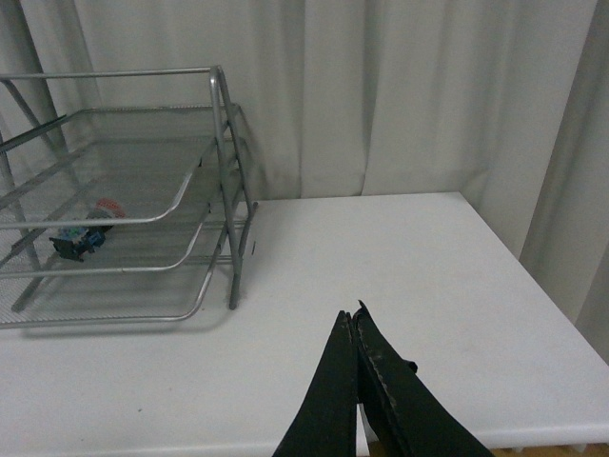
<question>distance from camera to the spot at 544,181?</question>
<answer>The camera is 68.8 cm from the spot at 544,181.</answer>
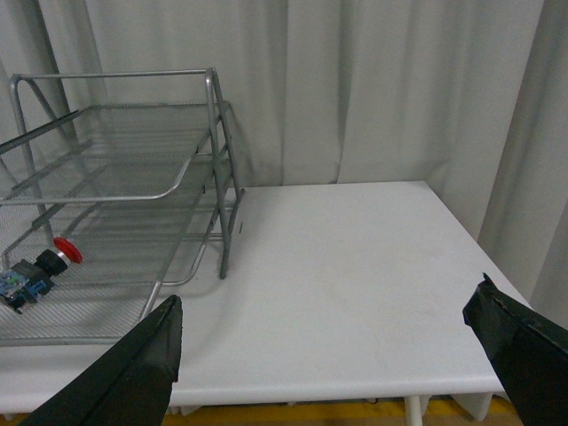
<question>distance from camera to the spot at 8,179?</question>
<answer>The camera is 46.7 cm from the spot at 8,179.</answer>
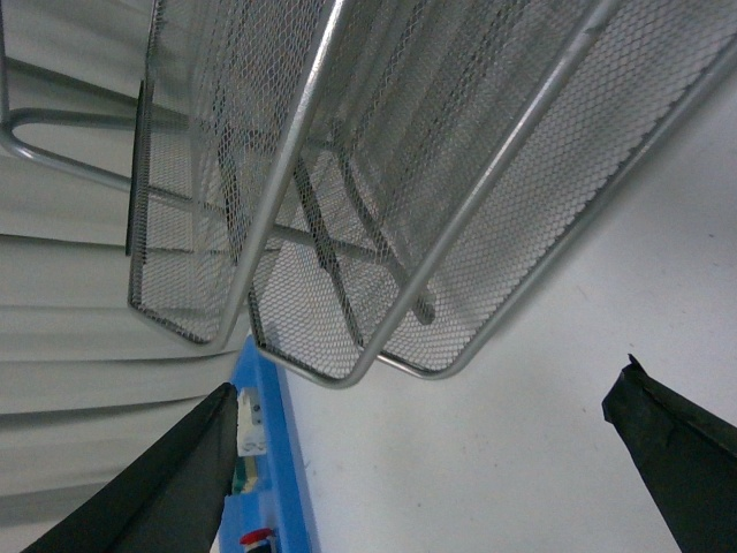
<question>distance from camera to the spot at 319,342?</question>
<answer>The camera is 24.0 cm from the spot at 319,342.</answer>
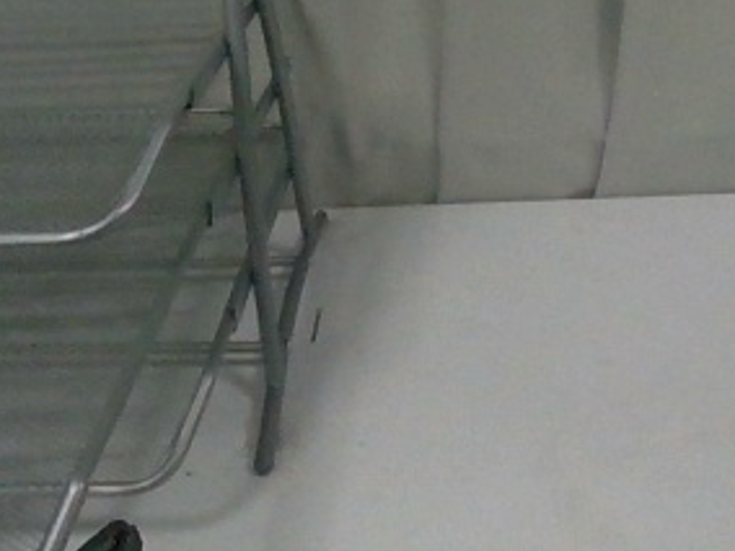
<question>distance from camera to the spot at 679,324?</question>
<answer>The camera is 60.6 cm from the spot at 679,324.</answer>
